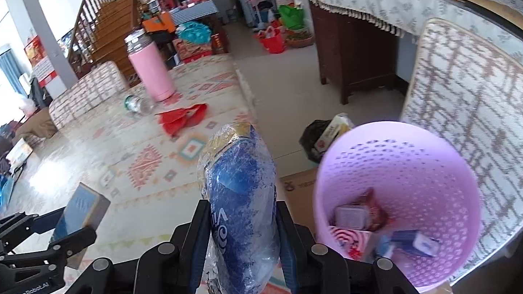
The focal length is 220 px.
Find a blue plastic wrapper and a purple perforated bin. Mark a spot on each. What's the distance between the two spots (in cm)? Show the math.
Blue plastic wrapper: at (237, 172), depth ≈ 10.1 cm
Purple perforated bin: at (424, 183), depth ≈ 24.6 cm
Difference across the image ≈ 28.1 cm
Depth difference = 24.6 − 10.1 = 14.5 cm
Distance = √(difference across the image² + depth difference²) = √(28.1² + 14.5²) = 31.6 cm
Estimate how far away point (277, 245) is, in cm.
9.2
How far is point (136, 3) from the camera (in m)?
2.349
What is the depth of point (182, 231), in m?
0.093
